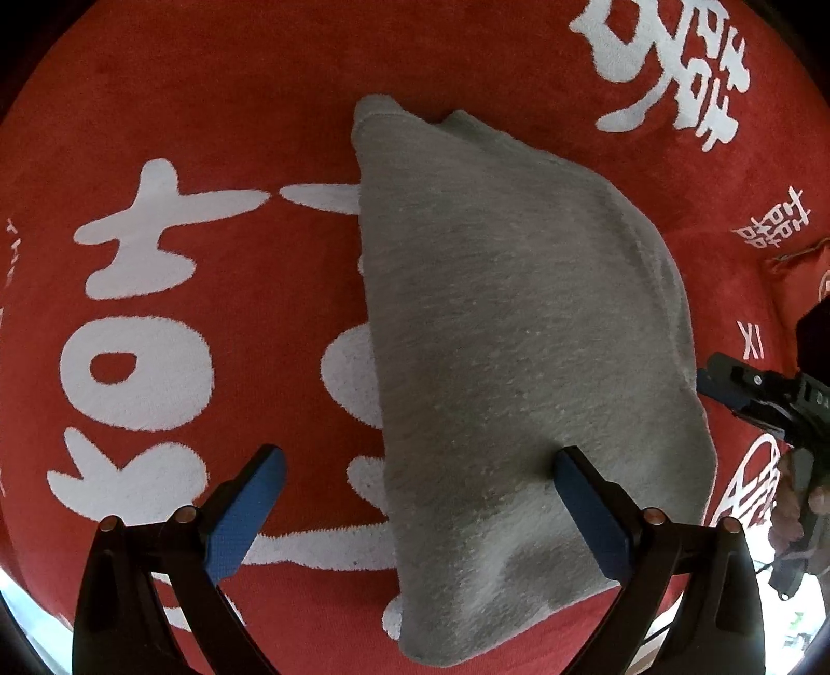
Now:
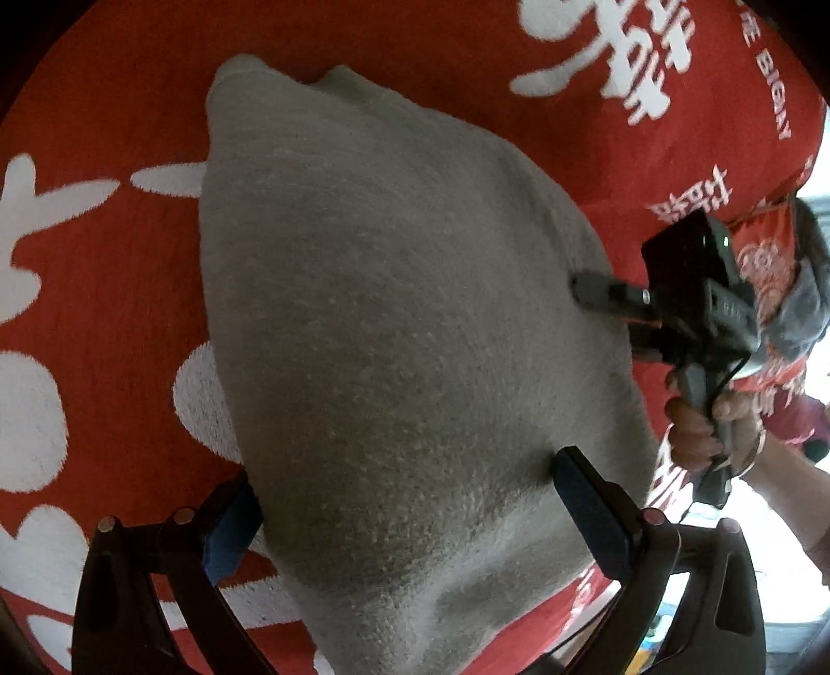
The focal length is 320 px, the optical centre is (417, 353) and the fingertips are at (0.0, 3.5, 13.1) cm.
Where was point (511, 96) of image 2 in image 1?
[599, 133]
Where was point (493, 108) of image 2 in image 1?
[585, 144]
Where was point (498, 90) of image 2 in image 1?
[588, 128]
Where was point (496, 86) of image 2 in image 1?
[586, 125]
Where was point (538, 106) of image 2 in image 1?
[623, 140]
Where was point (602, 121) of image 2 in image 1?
[679, 150]
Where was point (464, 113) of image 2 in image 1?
[562, 151]
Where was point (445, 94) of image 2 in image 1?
[545, 134]
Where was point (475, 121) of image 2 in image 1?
[572, 157]
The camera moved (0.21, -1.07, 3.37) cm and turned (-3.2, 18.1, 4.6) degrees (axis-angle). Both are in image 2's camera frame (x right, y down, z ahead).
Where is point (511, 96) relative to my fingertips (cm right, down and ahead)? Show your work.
Same point in image 1: (599, 133)
Lens distortion: too large to triangulate
Estimated depth ≈ 13.9 cm
Right of the camera ≈ 5.6 cm
Down from the camera ≈ -15.4 cm
Offset = (right, down, depth) - fingertips = (5.6, -15.4, 13.9) - (0.0, 3.5, 13.1) = (5.6, -18.9, 0.8) cm
Is that point where the fingertips would close? no
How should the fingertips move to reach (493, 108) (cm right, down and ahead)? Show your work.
Same point in image 1: (585, 144)
Lens distortion: too large to triangulate
Estimated depth ≈ 14.6 cm
Right of the camera ≈ 4.5 cm
Down from the camera ≈ -14.7 cm
Offset = (right, down, depth) - fingertips = (4.5, -14.7, 14.6) - (0.0, 3.5, 13.1) = (4.5, -18.2, 1.5) cm
Is that point where the fingertips would close? no
